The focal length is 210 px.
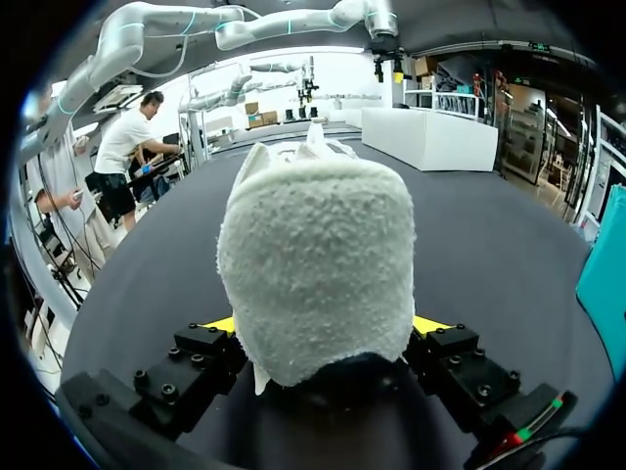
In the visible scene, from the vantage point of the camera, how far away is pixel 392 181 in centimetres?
5.6

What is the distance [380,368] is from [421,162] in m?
0.455

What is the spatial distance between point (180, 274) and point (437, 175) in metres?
0.500

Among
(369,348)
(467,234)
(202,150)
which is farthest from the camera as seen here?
(202,150)

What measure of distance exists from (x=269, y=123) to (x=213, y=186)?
161.21 inches

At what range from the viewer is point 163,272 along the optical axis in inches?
7.52

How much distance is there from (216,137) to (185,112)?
8.654 ft

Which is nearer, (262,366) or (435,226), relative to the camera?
(262,366)

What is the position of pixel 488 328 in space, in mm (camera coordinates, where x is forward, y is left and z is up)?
(117, -130, -70)

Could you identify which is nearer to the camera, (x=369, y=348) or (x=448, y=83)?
(x=369, y=348)

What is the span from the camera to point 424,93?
3.251 m

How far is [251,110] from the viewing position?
3.390 metres

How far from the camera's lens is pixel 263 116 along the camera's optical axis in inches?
139.53

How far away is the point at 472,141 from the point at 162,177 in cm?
255.8

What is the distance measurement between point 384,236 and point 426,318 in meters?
0.117

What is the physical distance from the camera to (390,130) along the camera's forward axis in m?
0.490

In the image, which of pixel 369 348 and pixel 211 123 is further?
pixel 211 123

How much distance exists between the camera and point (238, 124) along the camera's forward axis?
11.617ft

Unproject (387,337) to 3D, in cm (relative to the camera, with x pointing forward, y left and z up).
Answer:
(6.3, -2.1, -3.3)

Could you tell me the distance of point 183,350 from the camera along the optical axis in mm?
62

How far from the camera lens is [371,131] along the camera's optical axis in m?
0.607

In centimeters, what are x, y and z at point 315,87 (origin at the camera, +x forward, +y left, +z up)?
(127.7, 9.7, 119.7)

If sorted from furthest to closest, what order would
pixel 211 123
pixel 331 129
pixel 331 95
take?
pixel 211 123, pixel 331 95, pixel 331 129
